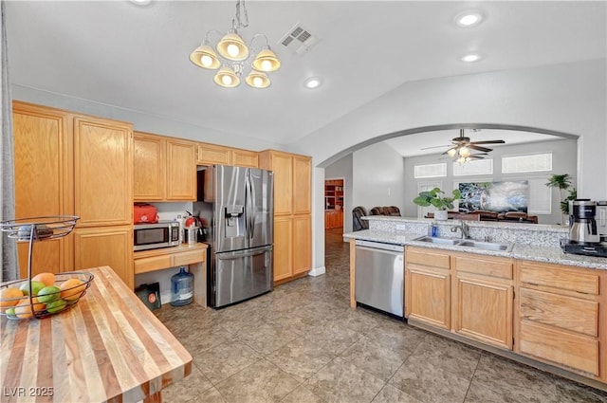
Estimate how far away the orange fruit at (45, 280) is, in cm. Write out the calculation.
Endpoints: (32, 279), (55, 279)
Physical span ≈ 10.5 cm
Span in pixels = 55 - 32 = 23 px
Focal length ≈ 250 px
Depth = focal length × physical span / span in pixels = 250 × 10.5 / 23 = 114.1 cm
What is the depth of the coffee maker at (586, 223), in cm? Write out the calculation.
Endpoints: (584, 199), (584, 243)
Physical span ≈ 38.0 cm
Span in pixels = 243 - 199 = 44 px
Depth = focal length × physical span / span in pixels = 250 × 38.0 / 44 = 215.9 cm
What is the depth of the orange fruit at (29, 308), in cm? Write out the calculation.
Endpoints: (14, 310), (45, 305)
Physical span ≈ 11.9 cm
Span in pixels = √((45 - 14)² + (310 - 305)²) = 31 px
Depth = focal length × physical span / span in pixels = 250 × 11.9 / 31 = 96.0 cm
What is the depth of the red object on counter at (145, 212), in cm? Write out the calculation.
Endpoints: (133, 213), (158, 214)
Physical span ≈ 29.6 cm
Span in pixels = √((158 - 133)² + (214 - 213)²) = 25 px
Depth = focal length × physical span / span in pixels = 250 × 29.6 / 25 = 296.0 cm
